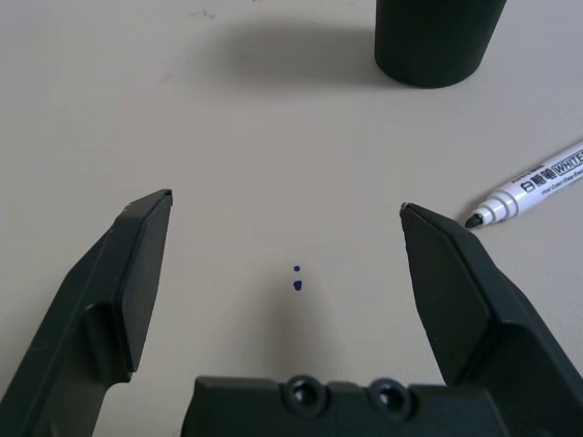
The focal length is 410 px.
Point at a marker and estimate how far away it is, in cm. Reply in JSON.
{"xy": [526, 191], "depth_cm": 17.4}
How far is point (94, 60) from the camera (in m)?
0.335
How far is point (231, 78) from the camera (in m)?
0.284
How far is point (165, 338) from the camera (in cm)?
17.3
